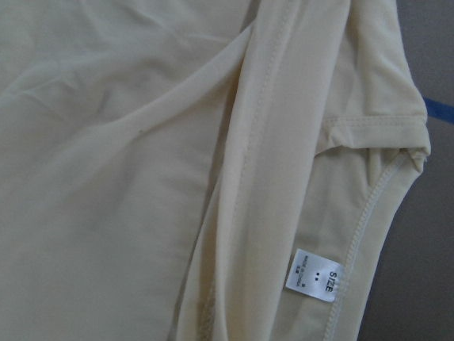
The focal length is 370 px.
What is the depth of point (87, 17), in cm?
19.3
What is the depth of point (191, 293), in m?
0.18
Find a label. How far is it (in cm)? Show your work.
Pixel: (314, 275)
Edges: (290, 267), (338, 284)
Span in pixels = √((338 − 290)² + (284 − 267)²) = 51 px
Physical span ≈ 2.6 cm
Depth = focal length × physical span ÷ span in pixels = 370 × 2.6 ÷ 51 = 18.9 cm
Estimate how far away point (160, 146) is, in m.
0.19
